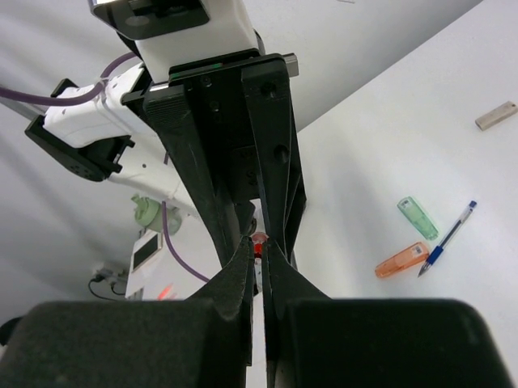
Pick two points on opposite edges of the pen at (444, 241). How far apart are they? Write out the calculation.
True span ≈ 13.9 cm
Edges: (418, 277), (475, 201)
Span in the image = √((475 − 418)² + (277 − 201)²) = 95 px
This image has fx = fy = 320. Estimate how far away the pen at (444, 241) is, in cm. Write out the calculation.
Depth = focal length × true span / span in the image = 320 × 13.9 / 95 = 46.8 cm
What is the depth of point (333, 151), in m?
0.711
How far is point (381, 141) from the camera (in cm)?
63.4
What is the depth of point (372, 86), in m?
0.729
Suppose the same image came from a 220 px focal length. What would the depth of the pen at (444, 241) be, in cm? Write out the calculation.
Depth = focal length × true span / span in the image = 220 × 13.9 / 95 = 32.2 cm
